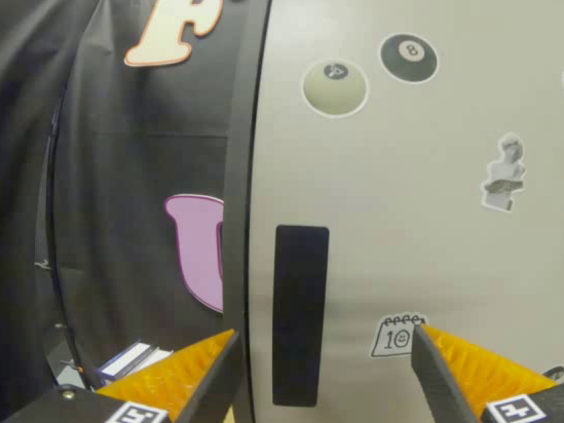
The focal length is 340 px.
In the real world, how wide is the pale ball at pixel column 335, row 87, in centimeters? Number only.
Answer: 4.4
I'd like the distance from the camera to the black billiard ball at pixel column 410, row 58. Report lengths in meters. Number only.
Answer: 0.224
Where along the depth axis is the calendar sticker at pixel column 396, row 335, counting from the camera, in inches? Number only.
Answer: 8.6
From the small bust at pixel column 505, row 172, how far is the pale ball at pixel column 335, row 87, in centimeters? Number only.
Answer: 14.5
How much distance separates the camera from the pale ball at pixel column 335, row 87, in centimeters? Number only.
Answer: 21.8
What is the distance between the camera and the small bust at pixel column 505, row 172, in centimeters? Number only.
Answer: 23.0
